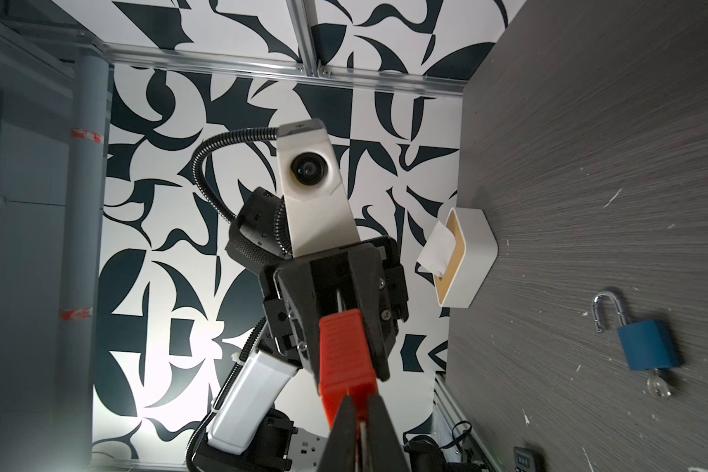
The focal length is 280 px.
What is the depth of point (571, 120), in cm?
34.1
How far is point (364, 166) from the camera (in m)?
0.772
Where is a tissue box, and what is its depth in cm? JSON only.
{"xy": [474, 254], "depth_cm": 49.2}
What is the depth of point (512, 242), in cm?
44.9
